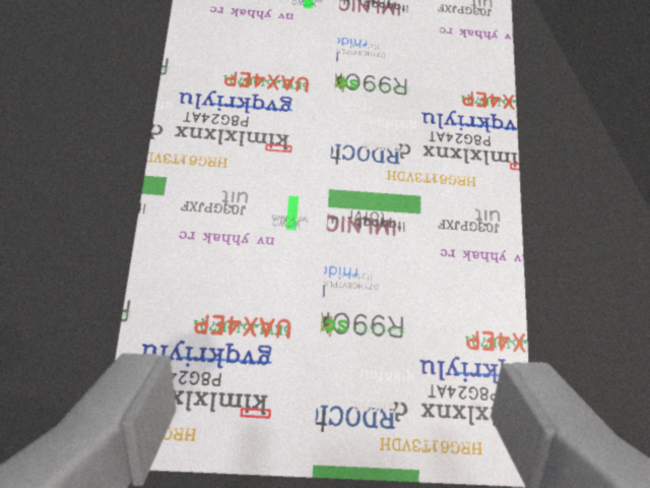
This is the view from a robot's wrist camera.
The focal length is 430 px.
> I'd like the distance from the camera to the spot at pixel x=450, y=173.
Approximately 245 millimeters.
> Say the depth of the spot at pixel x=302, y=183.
Approximately 239 millimeters.
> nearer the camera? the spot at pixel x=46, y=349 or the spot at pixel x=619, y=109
I'd say the spot at pixel x=46, y=349.
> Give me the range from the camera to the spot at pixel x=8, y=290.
Looks like 217 millimeters.
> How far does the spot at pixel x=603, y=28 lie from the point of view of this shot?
1101 millimeters or so.
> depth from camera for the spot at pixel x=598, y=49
Estimated at 1087 millimeters.
